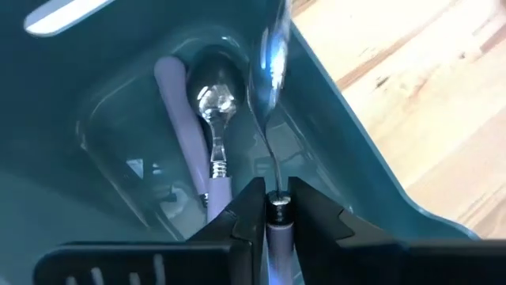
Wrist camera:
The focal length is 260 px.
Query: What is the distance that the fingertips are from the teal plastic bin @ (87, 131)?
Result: ~113 millimeters
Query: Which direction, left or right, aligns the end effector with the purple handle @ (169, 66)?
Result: Left
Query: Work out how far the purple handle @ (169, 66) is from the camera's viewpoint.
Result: ~151 millimeters
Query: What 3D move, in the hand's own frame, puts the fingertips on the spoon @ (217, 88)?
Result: Left: 32 millimeters; up: 36 millimeters; forward: 52 millimeters
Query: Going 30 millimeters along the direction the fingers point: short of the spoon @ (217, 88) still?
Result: Yes
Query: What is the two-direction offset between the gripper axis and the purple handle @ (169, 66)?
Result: Left: 61 millimeters; up: 47 millimeters
